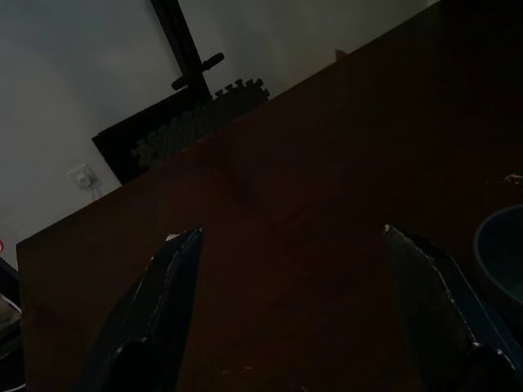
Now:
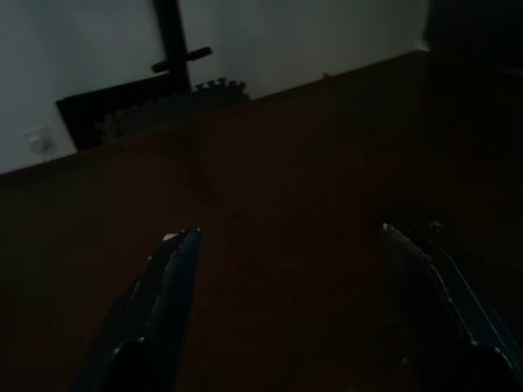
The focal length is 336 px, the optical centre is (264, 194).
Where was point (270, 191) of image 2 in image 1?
[326, 178]
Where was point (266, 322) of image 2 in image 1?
[361, 306]
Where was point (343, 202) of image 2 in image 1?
[404, 174]
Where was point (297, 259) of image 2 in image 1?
[373, 239]
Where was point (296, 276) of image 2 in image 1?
[377, 256]
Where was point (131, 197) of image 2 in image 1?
[194, 211]
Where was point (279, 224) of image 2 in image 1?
[345, 208]
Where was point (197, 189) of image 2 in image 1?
[253, 191]
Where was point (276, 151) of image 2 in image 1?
[320, 138]
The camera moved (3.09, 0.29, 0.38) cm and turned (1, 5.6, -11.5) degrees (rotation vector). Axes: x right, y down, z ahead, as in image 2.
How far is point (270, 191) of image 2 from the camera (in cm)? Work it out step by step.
Same point in image 1: (326, 178)
Lens distortion: small
With the camera's turn undone = (326, 178) rotated by (-1, -5.6, 11.5) degrees = (294, 193)
Shift in x = 294 - 270 = 24 px
Pixels from centre = 294 - 264 = 30 px
Depth = (focal length * move right - pixels from centre * move ahead) / shift = (336 * 3.09 - 30 * 0.38) / 24 = (1038.24 - 11.4) / 24 = 1026.84 / 24 = 42.8 cm
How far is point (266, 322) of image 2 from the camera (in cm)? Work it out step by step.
Same point in image 1: (361, 306)
Lens distortion: small
With the camera's turn undone = (361, 306) rotated by (-1, -5.6, 11.5) degrees = (303, 324)
Shift in x = 303 - 266 = 37 px
Pixels from centre = 303 - 264 = 39 px
Depth = (focal length * move right - pixels from centre * move ahead) / shift = (336 * 3.09 - 39 * 0.38) / 37 = (1038.24 - 14.82) / 37 = 1023.42 / 37 = 27.7 cm
